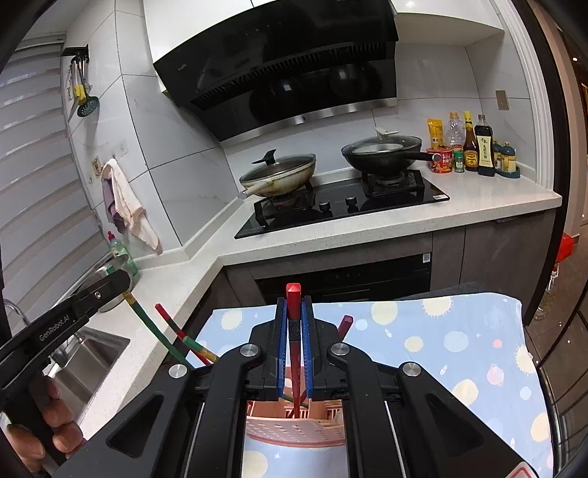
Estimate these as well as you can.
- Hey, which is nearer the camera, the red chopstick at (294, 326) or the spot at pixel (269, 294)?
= red chopstick at (294, 326)
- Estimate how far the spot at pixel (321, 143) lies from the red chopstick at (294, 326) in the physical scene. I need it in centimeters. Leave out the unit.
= 108.9
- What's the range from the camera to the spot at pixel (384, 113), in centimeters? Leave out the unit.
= 93.4
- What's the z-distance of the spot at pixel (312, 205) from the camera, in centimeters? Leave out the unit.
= 88.5
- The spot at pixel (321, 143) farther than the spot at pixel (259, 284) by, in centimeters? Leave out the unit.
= 27.6
